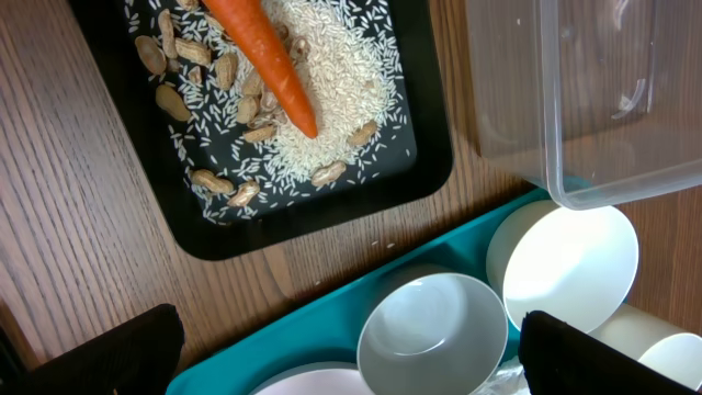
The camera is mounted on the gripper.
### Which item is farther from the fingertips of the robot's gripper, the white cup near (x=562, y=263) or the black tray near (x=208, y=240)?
The white cup

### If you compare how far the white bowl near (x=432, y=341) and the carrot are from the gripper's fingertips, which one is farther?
The white bowl

